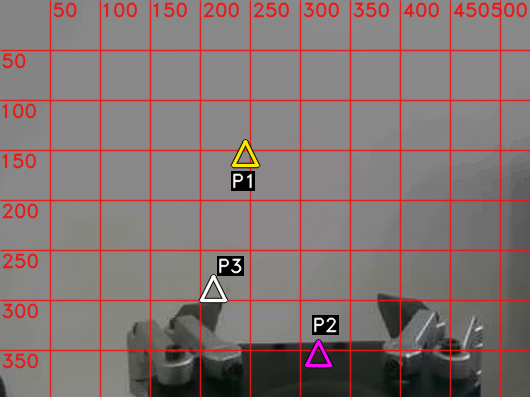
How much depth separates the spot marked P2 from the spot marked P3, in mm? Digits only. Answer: 354
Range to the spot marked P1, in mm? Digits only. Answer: 539
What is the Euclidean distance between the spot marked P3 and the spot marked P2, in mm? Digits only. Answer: 366
